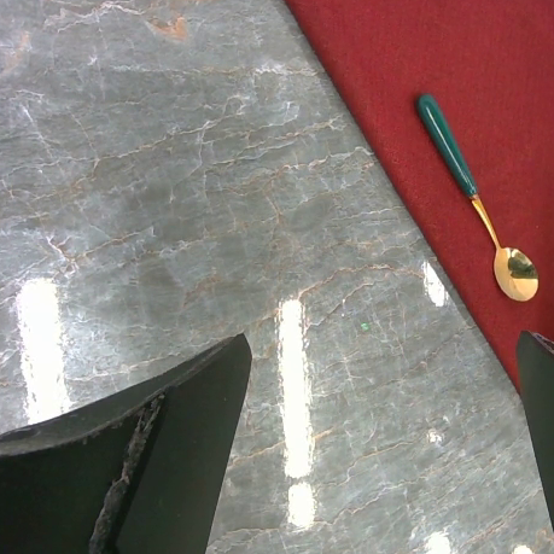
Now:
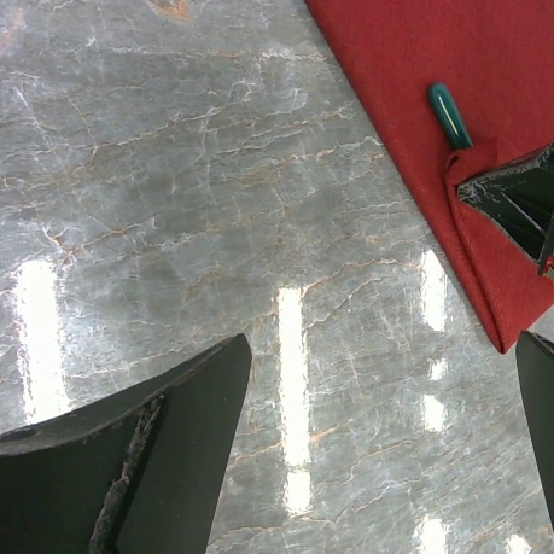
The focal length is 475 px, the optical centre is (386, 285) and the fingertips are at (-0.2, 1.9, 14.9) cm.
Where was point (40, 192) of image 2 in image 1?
[44, 203]
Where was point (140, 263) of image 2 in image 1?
[140, 269]
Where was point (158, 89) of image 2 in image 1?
[156, 104]
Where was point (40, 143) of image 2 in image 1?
[44, 156]
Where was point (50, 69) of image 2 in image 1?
[54, 87]
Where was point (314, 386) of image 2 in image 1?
[309, 389]
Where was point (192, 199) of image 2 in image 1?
[189, 208]
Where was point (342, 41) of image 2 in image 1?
[332, 56]
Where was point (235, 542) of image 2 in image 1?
[234, 543]
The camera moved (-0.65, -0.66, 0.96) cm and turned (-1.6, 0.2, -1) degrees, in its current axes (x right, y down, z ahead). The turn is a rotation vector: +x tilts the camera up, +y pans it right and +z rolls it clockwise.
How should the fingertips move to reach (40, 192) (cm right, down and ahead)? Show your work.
In image 1: (44, 203)
Lens distortion: small
Without the rotation = (44, 203) rotated by (1.6, -0.2, 1) degrees = (41, 183)
Parallax in y = 183 - 192 = -9 px, too small to triangulate
Depth by eye ≈ 23.1 cm
Right of the camera ≈ -17.1 cm
Down from the camera ≈ -4.6 cm
From the fingertips = (right, down, depth) - fingertips = (-17.1, -4.6, 23.1) - (-0.2, 1.9, 14.9) = (-16.9, -6.5, 8.2) cm
Between the fingers? no
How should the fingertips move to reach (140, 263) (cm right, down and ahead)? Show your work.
In image 1: (140, 269)
Lens distortion: small, but there's too little parallax to triangulate reliably
Depth by eye ≈ 25.6 cm
Right of the camera = (x - centre x) · depth / focal length = (140 - 386) · 25.6 / 475 = -13.3 cm
Down from the camera = (y - centre y) · depth / focal length = (263 - 285) · 25.6 / 475 = -1.2 cm
From the fingertips = (right, down, depth) - fingertips = (-13.3, -1.2, 25.6) - (-0.2, 1.9, 14.9) = (-13.1, -3.1, 10.7) cm
Between the fingers? no
